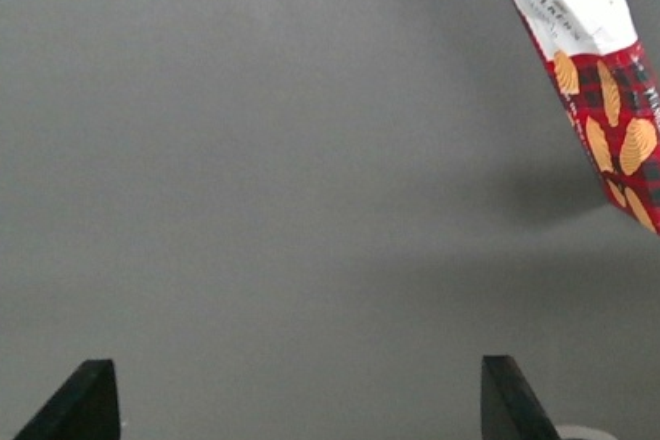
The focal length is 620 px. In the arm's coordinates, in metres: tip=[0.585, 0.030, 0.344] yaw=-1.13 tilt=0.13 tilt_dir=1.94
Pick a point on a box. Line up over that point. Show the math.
Box: pixel (606, 60)
Going straight down, the gripper lands at: (377, 164)
Gap right in the image ≈ 0.143 m
Gap up in the image ≈ 0.080 m
Image right, in the arm's axes = (cos(yaw), sin(yaw)) = (cos(-1.13), sin(-1.13)) = (0.427, -0.904)
Image up, in the arm's axes = (-sin(yaw), cos(yaw)) = (0.904, 0.427)
Move = gap right * image right + gap up * image up = 0.143 * (0.427, -0.904) + 0.080 * (0.904, 0.427) = (0.133, -0.095) m
New position = tip + move = (0.585, 0.030) + (0.133, -0.095) = (0.718, -0.065) m
Length of the move = sqrt(0.133^2 + (-0.095)^2) = 0.163 m
Lined up before moving (within 0.02 m)? 0.163 >= 0.02, so no
